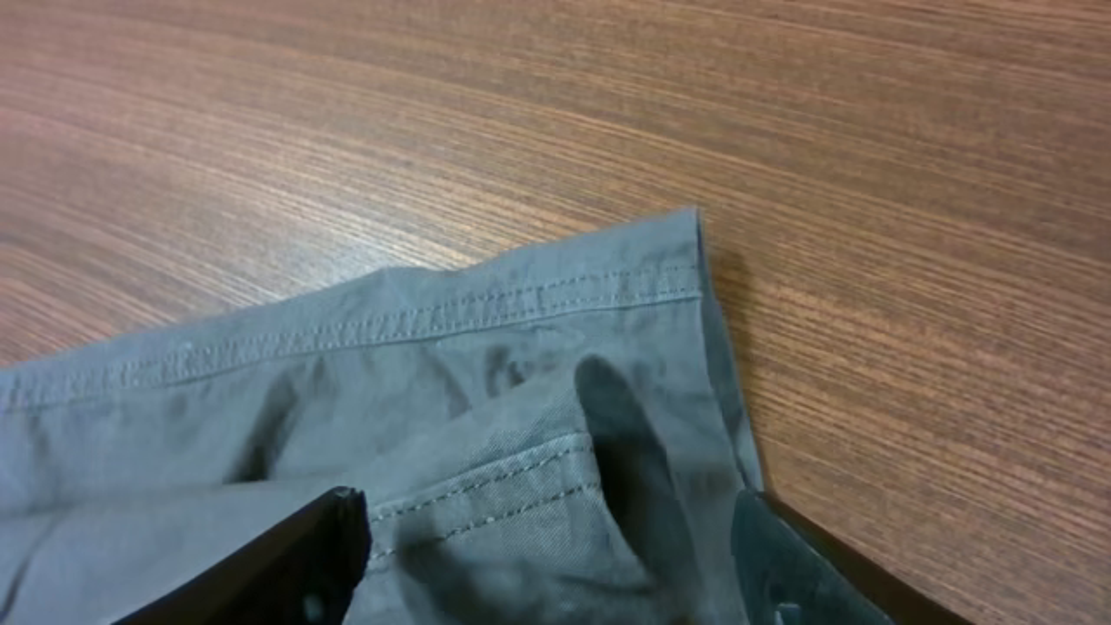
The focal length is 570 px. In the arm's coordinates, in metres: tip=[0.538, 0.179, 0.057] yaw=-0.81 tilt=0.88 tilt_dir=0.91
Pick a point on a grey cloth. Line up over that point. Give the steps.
Grey cloth: pixel (507, 391)
Going straight down, the gripper lands at: (588, 536)
Error right in the picture ≈ -0.024 m
Error up in the picture ≈ 0.041 m
Picture right, in the arm's axes = (cos(yaw), sin(yaw)) = (cos(-0.81), sin(-0.81)) = (0.689, -0.724)
Picture up, in the arm's axes = (-sin(yaw), cos(yaw)) = (0.724, 0.689)
Move = error right × picture right + error up × picture up = -0.024 × (0.689, -0.724) + 0.041 × (0.724, 0.689) = (0.013, 0.046) m
New position = tip + move = (0.538, 0.179) + (0.013, 0.046) = (0.551, 0.225) m
Distance to move = √(0.013² + 0.046²) = 0.048 m
Lined up before moving (within 0.02 m)? 0.048 ≥ 0.02, so no
